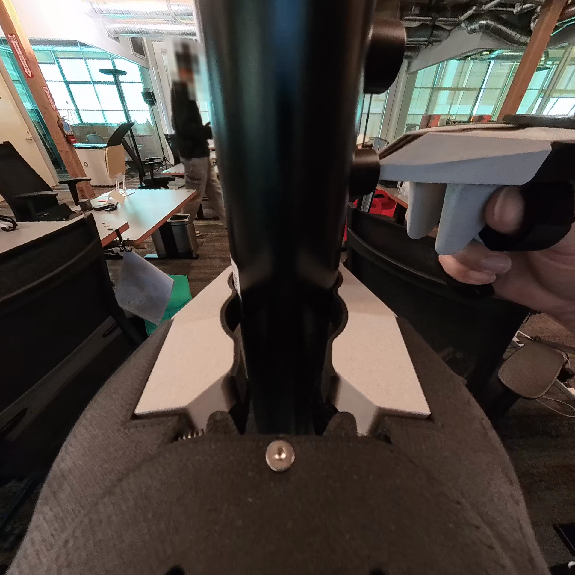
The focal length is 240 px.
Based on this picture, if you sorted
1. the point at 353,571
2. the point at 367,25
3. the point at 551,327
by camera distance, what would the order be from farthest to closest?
the point at 551,327
the point at 367,25
the point at 353,571

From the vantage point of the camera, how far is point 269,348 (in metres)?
0.113

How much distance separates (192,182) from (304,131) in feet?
14.001

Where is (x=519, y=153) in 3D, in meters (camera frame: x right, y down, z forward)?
(0.087, -0.050, 0.090)

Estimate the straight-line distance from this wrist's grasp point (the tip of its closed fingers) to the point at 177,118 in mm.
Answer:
1473

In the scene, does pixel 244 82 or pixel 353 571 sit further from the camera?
pixel 244 82

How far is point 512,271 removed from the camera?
171 mm

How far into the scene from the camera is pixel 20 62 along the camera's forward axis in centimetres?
343.1

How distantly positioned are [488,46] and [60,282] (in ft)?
23.624

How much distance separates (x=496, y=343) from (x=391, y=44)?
605 mm

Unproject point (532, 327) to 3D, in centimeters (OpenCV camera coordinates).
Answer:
(179.0, 29.5, 176.6)

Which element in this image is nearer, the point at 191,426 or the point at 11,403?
the point at 191,426

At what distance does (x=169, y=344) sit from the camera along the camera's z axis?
0.082 meters

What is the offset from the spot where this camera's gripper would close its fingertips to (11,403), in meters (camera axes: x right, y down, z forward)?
(-0.697, 0.309, 0.457)

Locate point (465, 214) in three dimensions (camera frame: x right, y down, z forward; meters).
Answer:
(0.086, -0.035, 0.117)

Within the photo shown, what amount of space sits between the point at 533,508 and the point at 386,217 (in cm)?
153.3

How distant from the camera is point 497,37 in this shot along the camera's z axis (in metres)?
4.331

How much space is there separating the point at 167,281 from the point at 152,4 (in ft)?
20.036

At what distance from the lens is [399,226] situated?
560 mm

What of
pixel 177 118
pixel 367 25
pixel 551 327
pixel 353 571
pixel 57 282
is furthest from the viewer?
pixel 551 327

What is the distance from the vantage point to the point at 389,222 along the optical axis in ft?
1.905

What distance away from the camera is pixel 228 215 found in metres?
0.087

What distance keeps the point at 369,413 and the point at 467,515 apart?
2.4 centimetres

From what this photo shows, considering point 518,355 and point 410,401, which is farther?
point 518,355

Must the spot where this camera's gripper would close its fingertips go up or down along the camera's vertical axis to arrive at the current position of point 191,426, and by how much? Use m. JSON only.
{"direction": "down", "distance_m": 0.052}

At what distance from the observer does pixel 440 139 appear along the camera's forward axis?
95 millimetres

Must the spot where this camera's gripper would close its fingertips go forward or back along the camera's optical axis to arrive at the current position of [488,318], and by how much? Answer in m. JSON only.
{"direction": "forward", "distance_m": 0.314}
